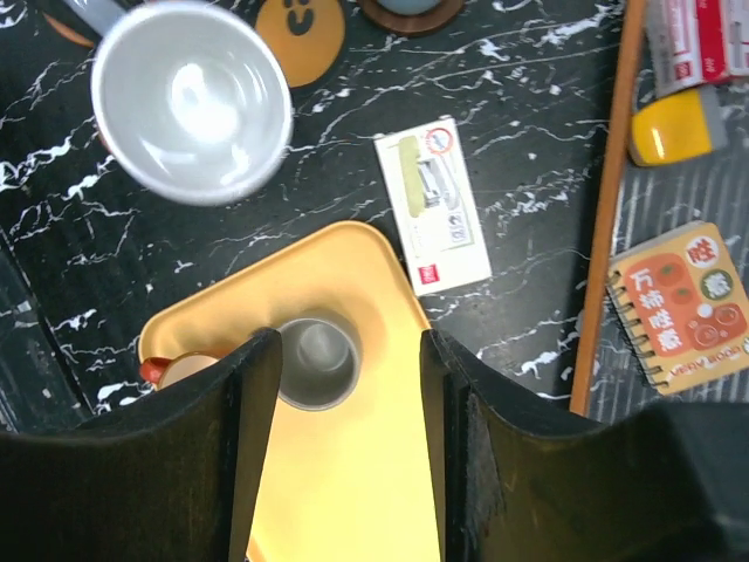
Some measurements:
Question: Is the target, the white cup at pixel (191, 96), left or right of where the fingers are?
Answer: Left.

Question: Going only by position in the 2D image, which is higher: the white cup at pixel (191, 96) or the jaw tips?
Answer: The white cup at pixel (191, 96).

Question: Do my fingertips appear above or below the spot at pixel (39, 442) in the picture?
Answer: Above.

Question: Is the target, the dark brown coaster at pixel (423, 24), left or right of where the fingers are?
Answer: Right.

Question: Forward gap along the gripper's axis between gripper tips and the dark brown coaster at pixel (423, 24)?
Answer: ~26.6 cm.

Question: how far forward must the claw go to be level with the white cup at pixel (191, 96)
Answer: ~8.2 cm.

